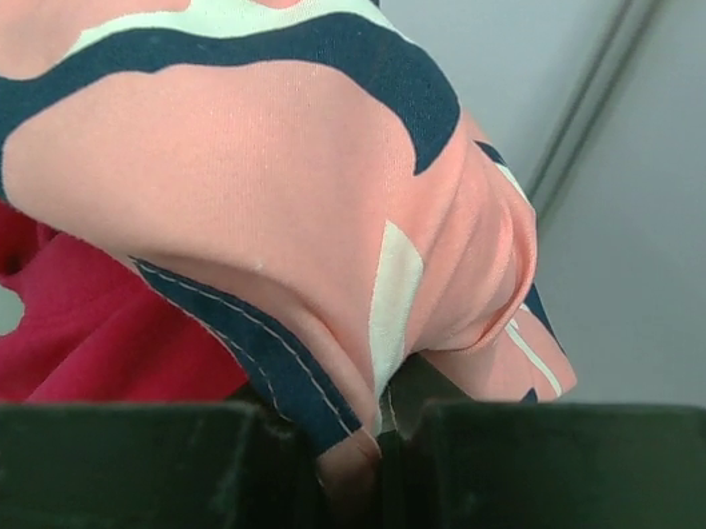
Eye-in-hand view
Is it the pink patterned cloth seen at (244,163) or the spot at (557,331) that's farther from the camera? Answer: The spot at (557,331).
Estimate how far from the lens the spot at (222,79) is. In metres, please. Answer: Around 0.067 metres.
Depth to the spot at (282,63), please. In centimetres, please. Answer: Around 7.0 centimetres.
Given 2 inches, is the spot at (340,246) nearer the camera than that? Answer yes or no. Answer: No.
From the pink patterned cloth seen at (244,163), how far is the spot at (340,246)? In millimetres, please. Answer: Around 17 millimetres.
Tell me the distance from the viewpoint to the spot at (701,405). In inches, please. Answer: Around 16.0 inches.
